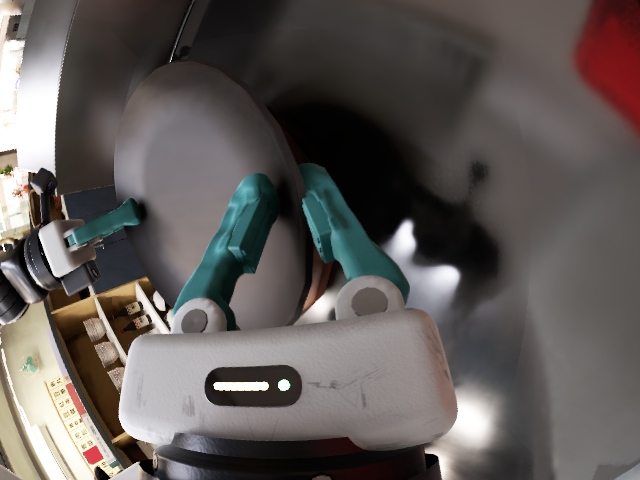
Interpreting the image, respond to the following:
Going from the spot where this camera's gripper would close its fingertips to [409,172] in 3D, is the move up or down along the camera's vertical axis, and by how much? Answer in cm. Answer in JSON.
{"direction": "up", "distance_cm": 1.8}

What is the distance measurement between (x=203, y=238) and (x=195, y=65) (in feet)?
0.36

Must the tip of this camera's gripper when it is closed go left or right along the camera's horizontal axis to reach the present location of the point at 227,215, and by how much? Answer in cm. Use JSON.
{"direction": "left", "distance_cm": 2.1}

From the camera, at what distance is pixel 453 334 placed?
164 mm

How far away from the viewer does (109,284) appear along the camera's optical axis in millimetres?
1393

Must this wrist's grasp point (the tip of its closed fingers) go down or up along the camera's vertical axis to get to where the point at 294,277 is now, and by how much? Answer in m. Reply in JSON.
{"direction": "down", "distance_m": 0.041}

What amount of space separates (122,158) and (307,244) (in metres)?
0.22

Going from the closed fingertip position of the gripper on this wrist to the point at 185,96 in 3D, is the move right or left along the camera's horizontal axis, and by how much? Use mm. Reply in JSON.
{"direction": "left", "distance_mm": 71}

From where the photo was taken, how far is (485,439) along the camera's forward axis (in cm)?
16.2

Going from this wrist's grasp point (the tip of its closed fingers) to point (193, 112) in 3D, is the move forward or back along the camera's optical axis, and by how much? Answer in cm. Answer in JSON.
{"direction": "forward", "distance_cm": 2.2}

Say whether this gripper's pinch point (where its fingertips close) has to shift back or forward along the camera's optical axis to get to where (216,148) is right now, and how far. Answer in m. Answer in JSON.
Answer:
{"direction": "forward", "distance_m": 0.020}

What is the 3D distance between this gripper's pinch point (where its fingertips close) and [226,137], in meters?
0.05

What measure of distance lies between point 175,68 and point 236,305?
15.7 cm

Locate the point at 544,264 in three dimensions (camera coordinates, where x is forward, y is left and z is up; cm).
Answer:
(12.2, -13.6, -1.5)

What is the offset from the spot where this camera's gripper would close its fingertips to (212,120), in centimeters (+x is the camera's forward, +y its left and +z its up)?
(1.5, 4.6, 4.5)

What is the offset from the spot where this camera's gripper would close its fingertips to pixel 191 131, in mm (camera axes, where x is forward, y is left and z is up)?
(28, 66, 45)

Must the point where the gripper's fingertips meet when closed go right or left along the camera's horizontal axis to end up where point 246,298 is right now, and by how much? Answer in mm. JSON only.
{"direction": "left", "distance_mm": 30}

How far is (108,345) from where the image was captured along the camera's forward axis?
1.18 meters

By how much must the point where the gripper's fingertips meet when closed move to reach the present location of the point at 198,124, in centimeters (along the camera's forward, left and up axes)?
(2.3, 5.9, 4.7)

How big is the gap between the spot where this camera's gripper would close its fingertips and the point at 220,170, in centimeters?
5.0
